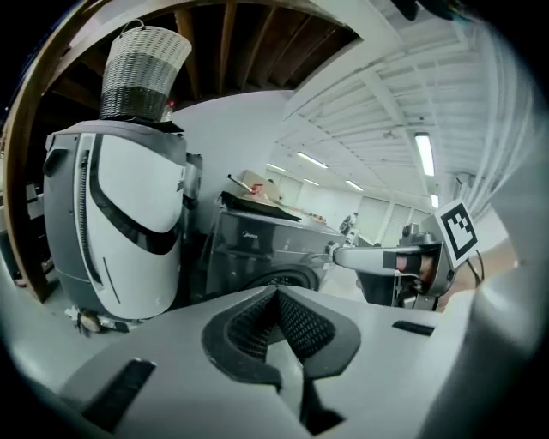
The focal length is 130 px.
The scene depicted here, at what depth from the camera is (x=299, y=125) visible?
8.368ft

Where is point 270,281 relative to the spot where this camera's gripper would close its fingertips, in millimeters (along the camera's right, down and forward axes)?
(-26, 194, 383)

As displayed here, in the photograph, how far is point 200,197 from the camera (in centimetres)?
153.4

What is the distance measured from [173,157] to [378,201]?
683.5 centimetres

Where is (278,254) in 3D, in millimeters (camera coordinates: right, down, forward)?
(12, 121, 454)

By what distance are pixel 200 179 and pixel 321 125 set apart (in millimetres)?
2625

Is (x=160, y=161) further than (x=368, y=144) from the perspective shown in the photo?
No

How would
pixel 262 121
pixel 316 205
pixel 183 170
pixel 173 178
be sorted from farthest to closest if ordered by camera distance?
1. pixel 316 205
2. pixel 262 121
3. pixel 183 170
4. pixel 173 178

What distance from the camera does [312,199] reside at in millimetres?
6426

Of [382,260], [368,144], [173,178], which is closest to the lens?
[382,260]

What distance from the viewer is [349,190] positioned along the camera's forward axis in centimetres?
561.5

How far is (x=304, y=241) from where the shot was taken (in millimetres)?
482

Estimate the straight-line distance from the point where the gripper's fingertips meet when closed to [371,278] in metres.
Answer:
0.12

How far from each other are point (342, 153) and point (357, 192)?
9.764 ft

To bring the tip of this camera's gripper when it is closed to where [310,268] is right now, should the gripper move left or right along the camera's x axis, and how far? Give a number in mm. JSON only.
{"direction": "right", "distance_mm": 147}

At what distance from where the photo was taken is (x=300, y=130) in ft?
9.11

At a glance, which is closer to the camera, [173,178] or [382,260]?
[382,260]

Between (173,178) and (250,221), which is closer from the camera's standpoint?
(250,221)

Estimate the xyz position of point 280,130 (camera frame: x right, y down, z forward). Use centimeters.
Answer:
(13.3, -242.4, 308.6)

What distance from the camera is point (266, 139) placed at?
1681 mm

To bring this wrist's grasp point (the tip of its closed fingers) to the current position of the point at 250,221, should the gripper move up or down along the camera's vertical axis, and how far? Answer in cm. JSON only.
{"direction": "up", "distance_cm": 5.0}

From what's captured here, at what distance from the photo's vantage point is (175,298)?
602mm

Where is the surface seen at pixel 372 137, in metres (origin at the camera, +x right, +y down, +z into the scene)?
(1.943, -1.656, 1.960)

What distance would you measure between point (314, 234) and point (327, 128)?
114.44 inches

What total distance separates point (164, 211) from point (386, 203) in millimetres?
6902

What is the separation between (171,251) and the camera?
1.719 ft

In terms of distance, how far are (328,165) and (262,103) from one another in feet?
12.12
